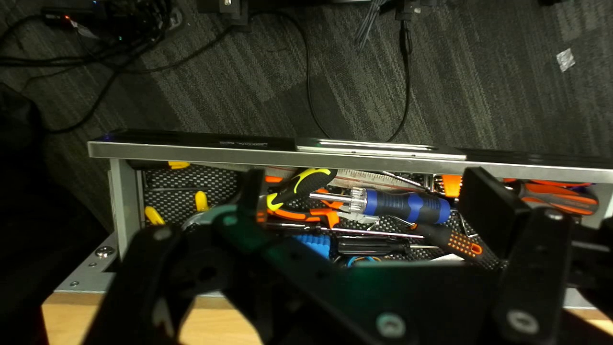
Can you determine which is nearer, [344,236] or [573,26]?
[344,236]

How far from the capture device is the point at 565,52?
119.7 centimetres

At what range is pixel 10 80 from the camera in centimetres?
113.2

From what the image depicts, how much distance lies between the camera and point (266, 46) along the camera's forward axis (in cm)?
114.4

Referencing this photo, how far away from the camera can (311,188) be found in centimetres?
42.8

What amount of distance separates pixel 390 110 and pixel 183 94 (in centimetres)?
70.6

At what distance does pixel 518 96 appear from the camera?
4.028 ft

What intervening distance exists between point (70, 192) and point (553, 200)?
4.475ft

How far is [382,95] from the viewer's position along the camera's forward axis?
3.937 ft

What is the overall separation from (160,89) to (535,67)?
4.191 feet

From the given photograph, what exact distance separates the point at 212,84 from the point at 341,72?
0.43m

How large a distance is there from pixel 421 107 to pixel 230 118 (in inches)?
26.25

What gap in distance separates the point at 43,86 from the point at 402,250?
1251 mm

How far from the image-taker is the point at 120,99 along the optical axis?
3.817 ft

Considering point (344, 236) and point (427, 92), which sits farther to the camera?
point (427, 92)

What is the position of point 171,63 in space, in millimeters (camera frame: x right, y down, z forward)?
(-451, -345, 1143)

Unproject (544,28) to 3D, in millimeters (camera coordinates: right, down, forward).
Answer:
(789, -471, 1176)

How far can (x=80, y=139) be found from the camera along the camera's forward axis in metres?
1.19

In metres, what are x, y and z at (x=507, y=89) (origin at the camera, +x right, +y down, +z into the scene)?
(0.690, -0.277, 1.222)

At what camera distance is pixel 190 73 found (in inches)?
45.42
